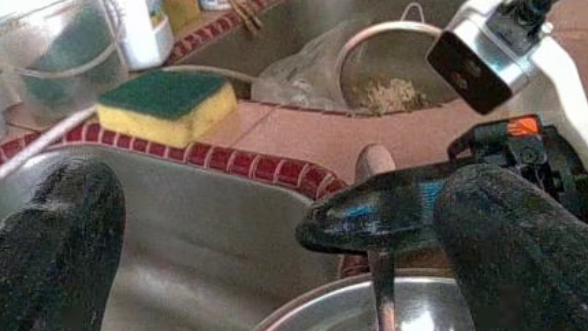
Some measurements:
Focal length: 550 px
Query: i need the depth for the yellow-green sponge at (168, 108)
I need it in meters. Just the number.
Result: 0.413
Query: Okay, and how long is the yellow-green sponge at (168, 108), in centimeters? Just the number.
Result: 10.5
